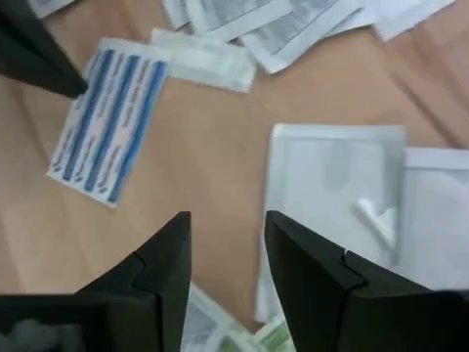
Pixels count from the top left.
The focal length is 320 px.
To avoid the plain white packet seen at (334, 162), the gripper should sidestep left.
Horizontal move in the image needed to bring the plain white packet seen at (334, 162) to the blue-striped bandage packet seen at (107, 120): left.
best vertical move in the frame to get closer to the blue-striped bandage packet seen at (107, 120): up
